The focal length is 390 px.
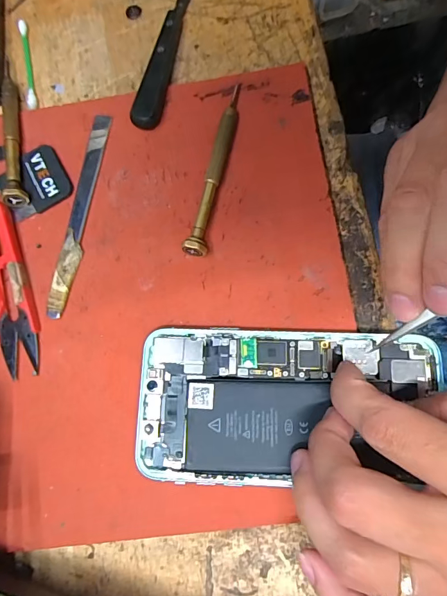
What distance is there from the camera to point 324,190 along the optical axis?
0.222 m

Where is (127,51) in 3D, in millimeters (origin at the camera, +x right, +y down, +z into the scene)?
(-64, -163, 256)

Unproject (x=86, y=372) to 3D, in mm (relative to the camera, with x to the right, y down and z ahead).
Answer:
(-74, 40, 209)

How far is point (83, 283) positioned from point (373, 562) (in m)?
0.188

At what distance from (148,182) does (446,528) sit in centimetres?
21.5

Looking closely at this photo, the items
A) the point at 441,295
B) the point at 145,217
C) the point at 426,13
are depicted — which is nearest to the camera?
the point at 441,295

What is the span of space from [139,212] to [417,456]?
0.599 feet

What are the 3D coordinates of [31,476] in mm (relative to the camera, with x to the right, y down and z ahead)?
(-99, 92, 199)

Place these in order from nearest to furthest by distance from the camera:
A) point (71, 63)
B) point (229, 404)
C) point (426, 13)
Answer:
point (229, 404), point (71, 63), point (426, 13)

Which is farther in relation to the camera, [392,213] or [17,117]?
[17,117]

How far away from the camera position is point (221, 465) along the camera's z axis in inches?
7.48

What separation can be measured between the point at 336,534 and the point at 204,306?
12.1cm

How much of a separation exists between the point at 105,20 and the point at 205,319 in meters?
0.219

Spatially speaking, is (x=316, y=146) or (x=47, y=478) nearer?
(x=47, y=478)

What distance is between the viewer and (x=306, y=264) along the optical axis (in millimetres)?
214

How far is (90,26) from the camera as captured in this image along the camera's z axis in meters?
0.262

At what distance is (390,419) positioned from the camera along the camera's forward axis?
5.85 inches

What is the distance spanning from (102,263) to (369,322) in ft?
0.501

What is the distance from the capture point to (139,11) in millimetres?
261

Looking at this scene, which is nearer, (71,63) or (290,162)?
(290,162)

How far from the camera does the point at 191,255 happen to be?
219mm

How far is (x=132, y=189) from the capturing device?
0.756ft

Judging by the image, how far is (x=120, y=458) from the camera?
19.8 centimetres
